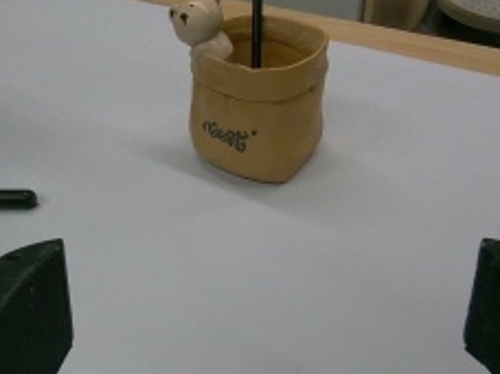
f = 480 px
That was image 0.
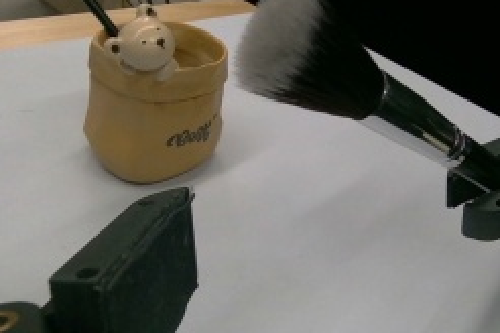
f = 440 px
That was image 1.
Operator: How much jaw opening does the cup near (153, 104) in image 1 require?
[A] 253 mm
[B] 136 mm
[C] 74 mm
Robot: C
